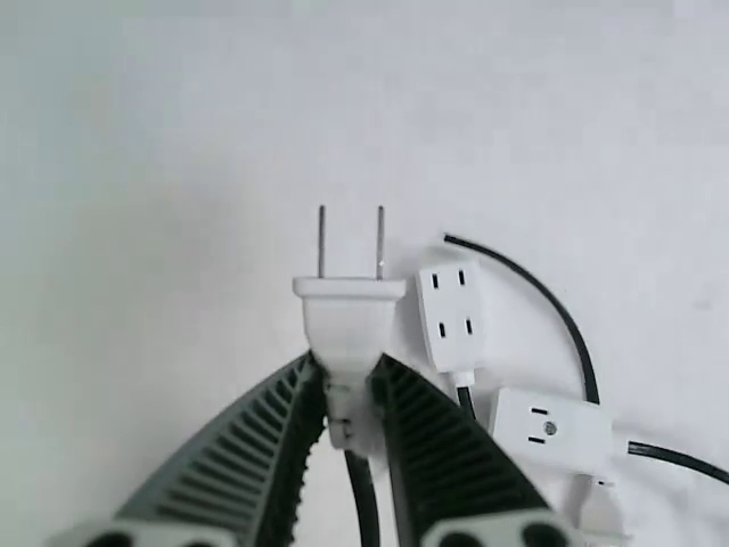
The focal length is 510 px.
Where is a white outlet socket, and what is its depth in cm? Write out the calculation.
Pixel: (450, 309)
Edge pixels: (447, 264), (453, 374)
Apparent size = √((453 − 447)² + (374 − 264)²) = 110 px
Real size ≈ 5.3 cm
Depth = focal length × real size ÷ apparent size = 510 × 5.3 ÷ 110 = 24.6 cm
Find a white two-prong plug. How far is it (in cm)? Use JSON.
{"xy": [346, 307], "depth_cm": 12.0}
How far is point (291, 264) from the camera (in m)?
0.271
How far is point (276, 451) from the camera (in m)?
0.096
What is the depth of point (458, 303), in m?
0.249
